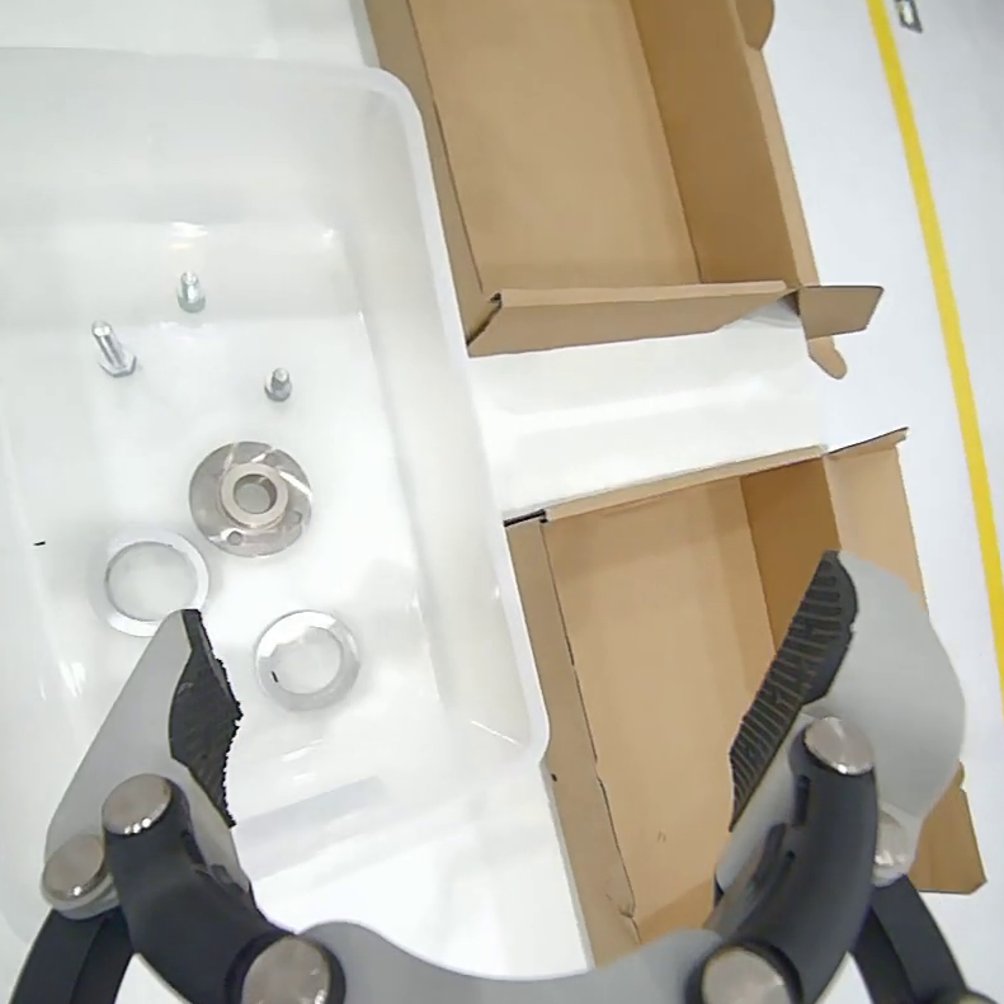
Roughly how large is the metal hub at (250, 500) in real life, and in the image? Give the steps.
Real size ≈ 5.7 cm
Opposite edges: (250, 442), (250, 557)
Size in the image = 557 - 442 = 115 px
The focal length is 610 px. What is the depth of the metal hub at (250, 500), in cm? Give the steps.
Depth = focal length × real size / size in the image = 610 × 5.7 / 115 = 30.2 cm
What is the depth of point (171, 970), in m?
0.064
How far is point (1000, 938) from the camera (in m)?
1.805
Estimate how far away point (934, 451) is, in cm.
168.2
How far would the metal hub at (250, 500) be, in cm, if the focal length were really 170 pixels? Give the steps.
Depth = focal length × real size / size in the image = 170 × 5.7 / 115 = 8.4 cm
